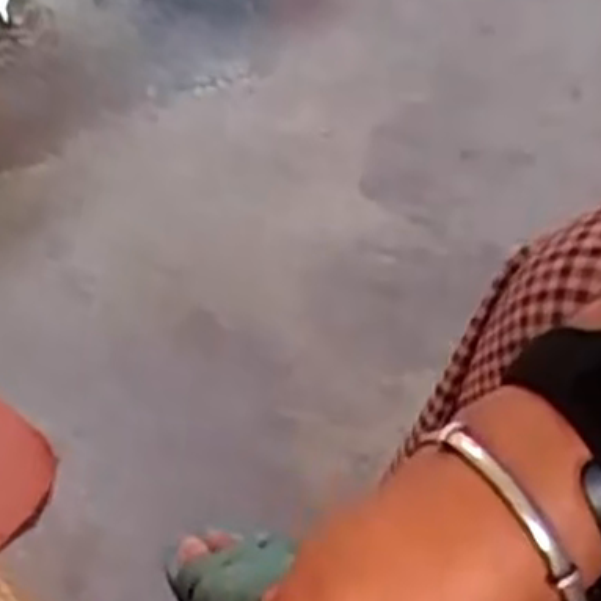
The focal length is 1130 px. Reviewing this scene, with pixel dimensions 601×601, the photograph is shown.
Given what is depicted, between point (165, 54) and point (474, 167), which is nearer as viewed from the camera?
point (474, 167)

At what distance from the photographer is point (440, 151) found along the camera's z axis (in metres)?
1.269

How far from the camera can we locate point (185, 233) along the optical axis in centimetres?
110.3

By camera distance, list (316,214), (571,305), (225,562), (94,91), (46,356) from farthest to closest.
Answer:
(94,91) > (316,214) > (46,356) > (225,562) > (571,305)

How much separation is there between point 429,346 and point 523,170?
301mm

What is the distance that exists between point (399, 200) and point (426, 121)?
5.86 inches

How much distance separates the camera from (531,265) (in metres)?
0.435

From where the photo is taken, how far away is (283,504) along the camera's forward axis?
34.29 inches

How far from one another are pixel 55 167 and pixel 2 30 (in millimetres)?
342

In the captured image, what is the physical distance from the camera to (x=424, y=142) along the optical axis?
4.181 ft

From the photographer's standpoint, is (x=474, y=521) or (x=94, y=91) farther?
(x=94, y=91)

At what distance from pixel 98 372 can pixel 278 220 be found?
268mm

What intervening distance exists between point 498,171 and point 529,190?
0.039 metres

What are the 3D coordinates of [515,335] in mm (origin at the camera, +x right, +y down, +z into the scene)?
(80, 13, 433)

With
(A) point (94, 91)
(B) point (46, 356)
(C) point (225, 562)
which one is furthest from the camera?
(A) point (94, 91)

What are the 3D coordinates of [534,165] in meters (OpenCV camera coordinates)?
(0.247, -0.143, 1.222)

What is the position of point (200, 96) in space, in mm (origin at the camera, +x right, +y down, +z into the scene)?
(-118, -240, 1325)

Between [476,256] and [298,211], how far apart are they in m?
0.182

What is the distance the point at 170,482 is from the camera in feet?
2.842

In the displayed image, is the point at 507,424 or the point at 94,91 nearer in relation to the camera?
the point at 507,424

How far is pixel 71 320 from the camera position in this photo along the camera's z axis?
3.275ft

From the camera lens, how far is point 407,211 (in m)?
1.165

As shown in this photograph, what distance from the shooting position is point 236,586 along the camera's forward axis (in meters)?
0.762
